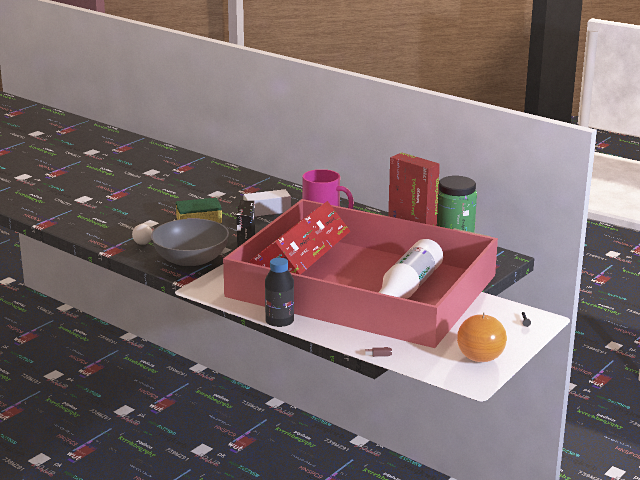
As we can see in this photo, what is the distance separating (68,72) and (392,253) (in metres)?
1.359

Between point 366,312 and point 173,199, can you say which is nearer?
point 366,312

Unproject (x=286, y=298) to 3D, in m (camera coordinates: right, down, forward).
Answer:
(-0.056, 0.098, 2.023)

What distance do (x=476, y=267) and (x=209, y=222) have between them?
53.6 cm

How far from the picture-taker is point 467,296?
208.9cm

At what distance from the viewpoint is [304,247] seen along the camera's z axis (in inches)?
84.64

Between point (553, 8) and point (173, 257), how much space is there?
2333 mm

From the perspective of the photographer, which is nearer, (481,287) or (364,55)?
(481,287)

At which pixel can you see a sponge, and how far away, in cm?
[199,209], 240.4 cm

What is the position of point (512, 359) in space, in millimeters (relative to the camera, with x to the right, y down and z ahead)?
(310, 193, 1948)

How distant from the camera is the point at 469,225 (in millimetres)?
2300

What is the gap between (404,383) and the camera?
2859mm

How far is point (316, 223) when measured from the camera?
2.209 meters

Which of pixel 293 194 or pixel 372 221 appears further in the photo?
pixel 293 194

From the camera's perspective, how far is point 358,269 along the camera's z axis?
88.00 inches

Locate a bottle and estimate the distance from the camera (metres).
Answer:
[279, 294], 2.016 metres

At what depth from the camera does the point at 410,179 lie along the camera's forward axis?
88.45 inches

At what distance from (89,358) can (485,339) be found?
5.644 feet

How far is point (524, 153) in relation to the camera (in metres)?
2.435
